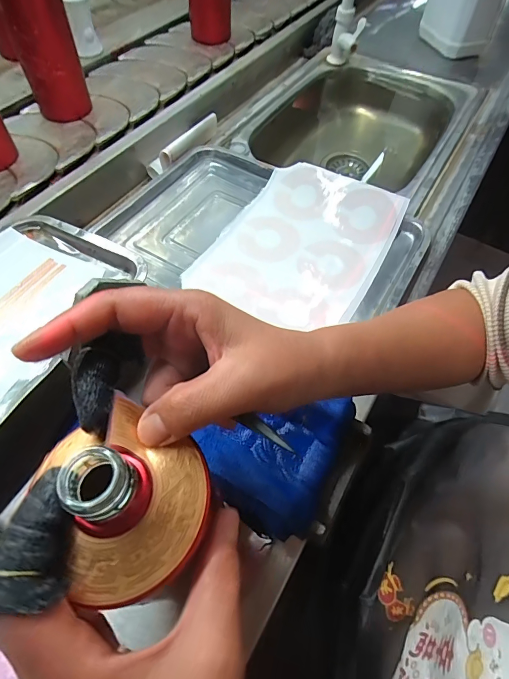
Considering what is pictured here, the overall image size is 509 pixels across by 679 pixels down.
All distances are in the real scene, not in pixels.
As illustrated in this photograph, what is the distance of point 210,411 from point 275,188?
447 mm

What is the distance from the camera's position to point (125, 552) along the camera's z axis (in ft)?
0.508

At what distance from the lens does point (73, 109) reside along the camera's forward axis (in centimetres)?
62.3

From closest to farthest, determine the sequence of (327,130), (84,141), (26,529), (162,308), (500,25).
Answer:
(26,529), (162,308), (84,141), (327,130), (500,25)

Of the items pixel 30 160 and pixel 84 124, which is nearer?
pixel 30 160

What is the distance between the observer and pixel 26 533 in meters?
0.143

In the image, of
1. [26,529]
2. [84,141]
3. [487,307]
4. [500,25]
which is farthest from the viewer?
[500,25]

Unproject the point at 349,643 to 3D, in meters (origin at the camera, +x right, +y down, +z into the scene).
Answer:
(0.075, 0.241, 0.304)

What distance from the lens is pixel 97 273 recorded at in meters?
0.420

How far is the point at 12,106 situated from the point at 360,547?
818 millimetres

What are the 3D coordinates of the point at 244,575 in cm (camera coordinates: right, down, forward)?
(-0.8, 20.3, 32.9)

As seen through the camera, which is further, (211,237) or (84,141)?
(84,141)

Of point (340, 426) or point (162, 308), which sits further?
point (340, 426)

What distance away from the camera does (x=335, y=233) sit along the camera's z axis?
1.662 feet

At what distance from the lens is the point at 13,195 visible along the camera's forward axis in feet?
1.684

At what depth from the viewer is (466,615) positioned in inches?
8.32

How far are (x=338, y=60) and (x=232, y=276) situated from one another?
62.5 cm

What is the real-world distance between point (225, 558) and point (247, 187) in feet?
1.671

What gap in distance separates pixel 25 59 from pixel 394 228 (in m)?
0.578

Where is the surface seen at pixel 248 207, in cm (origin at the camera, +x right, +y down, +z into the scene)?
(-0.9, -18.5, 53.7)

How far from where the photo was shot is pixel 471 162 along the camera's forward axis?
0.601 m

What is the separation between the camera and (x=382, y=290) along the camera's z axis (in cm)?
45.3

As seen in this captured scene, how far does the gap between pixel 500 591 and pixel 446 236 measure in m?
0.425
